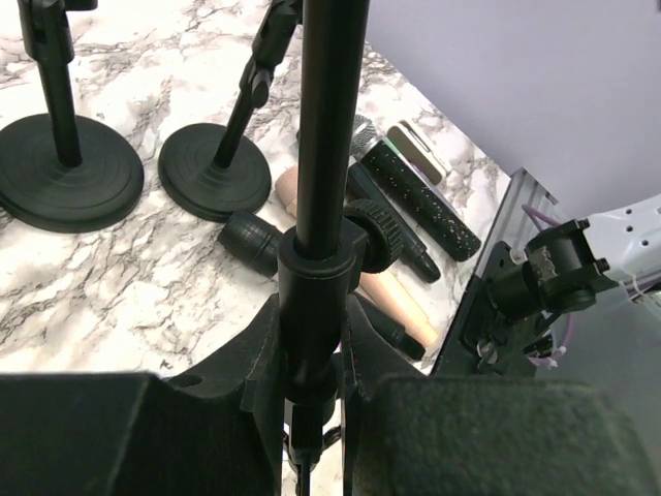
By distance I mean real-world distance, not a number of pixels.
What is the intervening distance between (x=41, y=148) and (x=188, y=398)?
1.220 ft

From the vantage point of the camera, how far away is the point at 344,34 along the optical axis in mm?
64

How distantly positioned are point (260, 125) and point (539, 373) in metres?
0.462

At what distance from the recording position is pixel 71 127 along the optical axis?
0.956ft

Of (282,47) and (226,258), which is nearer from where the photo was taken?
(282,47)

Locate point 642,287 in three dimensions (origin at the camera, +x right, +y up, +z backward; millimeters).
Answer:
(541, -61, -700)

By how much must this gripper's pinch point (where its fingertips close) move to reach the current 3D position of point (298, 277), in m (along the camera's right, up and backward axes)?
(-0.001, 0.013, 0.055)

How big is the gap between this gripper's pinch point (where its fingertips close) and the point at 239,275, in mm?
241

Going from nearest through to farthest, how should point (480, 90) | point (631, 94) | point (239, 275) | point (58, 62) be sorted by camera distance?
point (58, 62)
point (239, 275)
point (631, 94)
point (480, 90)

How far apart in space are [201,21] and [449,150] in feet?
1.315

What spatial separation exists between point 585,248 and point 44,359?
48.4cm

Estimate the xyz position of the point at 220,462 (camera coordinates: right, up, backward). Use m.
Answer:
(-0.013, -0.025, -0.047)

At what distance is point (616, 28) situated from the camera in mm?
539

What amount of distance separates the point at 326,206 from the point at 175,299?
29.0 centimetres

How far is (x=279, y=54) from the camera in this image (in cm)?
28.8

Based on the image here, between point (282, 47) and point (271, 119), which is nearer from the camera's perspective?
point (282, 47)

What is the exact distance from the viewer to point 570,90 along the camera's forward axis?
1.988 ft

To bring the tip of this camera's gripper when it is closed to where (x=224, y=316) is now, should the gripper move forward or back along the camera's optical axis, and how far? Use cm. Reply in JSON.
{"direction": "forward", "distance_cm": 20.3}

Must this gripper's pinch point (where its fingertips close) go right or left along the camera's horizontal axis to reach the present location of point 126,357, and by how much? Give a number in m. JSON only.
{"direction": "left", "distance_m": 0.149}

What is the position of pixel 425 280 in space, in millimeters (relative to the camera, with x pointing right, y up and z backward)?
(108, -33, -480)

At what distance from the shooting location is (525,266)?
486 millimetres

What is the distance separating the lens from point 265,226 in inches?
14.37

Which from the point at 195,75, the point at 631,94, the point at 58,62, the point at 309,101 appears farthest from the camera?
the point at 631,94

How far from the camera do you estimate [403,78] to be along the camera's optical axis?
0.680 m

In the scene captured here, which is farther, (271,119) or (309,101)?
(271,119)

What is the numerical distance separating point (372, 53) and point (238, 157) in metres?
0.382

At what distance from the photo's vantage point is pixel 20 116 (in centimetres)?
34.3
